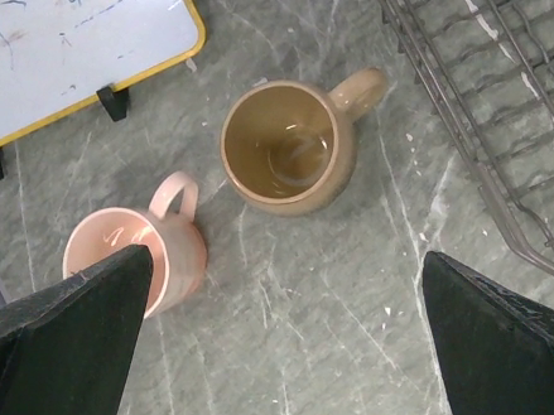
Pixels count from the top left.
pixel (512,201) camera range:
0.387 meters.
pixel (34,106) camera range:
0.448 meters.
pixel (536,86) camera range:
0.381 meters.
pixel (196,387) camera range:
0.446 meters.
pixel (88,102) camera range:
0.447 meters.
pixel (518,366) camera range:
0.093 meters.
